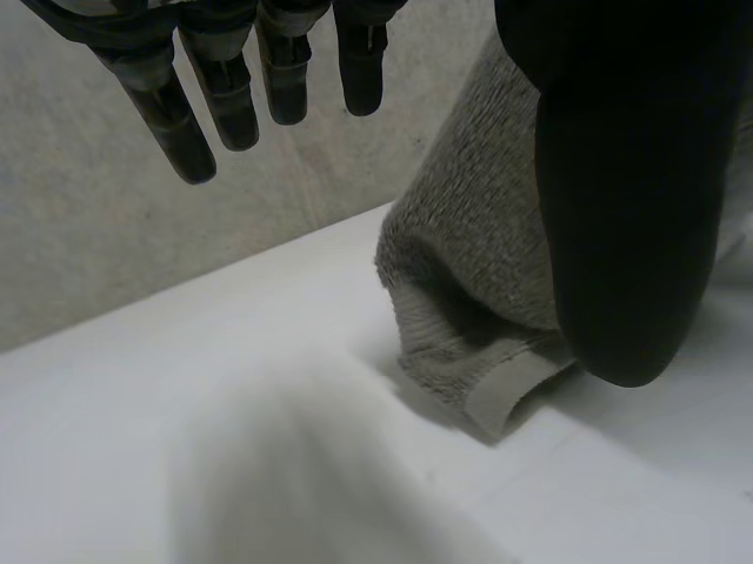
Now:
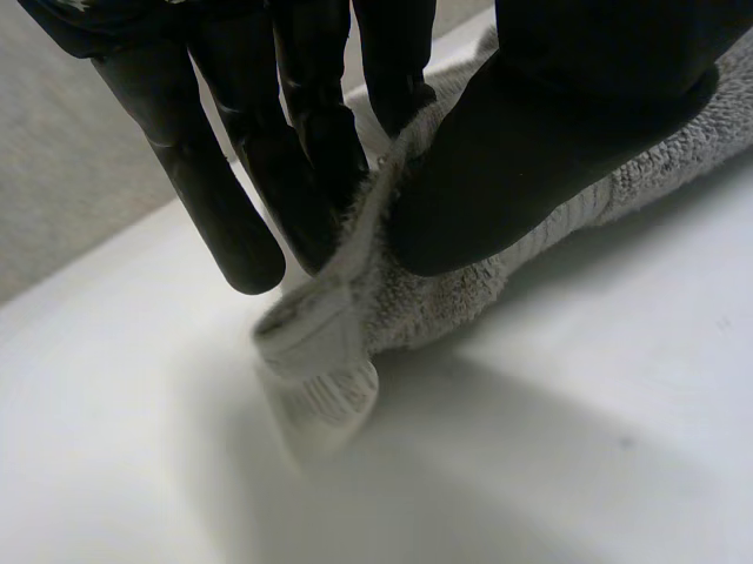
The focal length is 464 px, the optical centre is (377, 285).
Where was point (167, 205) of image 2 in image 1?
[267, 250]
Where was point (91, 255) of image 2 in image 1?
[199, 280]
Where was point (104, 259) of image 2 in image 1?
[208, 286]
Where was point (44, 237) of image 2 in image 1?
[168, 259]
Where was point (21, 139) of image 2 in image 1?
[174, 182]
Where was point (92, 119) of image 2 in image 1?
[228, 174]
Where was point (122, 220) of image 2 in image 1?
[229, 256]
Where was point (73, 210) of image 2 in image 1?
[195, 242]
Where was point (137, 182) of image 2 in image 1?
[248, 228]
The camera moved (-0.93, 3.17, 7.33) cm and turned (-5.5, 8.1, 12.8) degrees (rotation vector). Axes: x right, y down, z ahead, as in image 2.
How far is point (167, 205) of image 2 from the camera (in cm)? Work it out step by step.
Match in image 1: (267, 250)
Lens distortion: small
Corrected for the turn = (267, 250) rotated by (5.5, -8.1, -12.8) degrees = (183, 237)
Shift in y = 237 - 205 = 32 px
Pixels from centre = 237 - 285 = -48 px
Depth = (focal length · move down - pixels from centre · move ahead) / shift = (464 · 3.17 - (-48) · 7.33) / 32 = (1470.88 - (-351.84)) / 32 = 1822.72 / 32 = 57.0 cm
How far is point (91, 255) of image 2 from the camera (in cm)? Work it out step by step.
Match in image 1: (199, 280)
Lens distortion: small
Corrected for the turn = (199, 280) rotated by (5.5, -8.1, -12.8) degrees = (118, 284)
Shift in y = 284 - 255 = 29 px
Pixels from centre = 284 - 285 = -1 px
Depth = (focal length · move down - pixels from centre · move ahead) / shift = (464 · 3.17 - (-1) · 7.33) / 29 = (1470.88 - (-7.33)) / 29 = 1478.21 / 29 = 51.0 cm
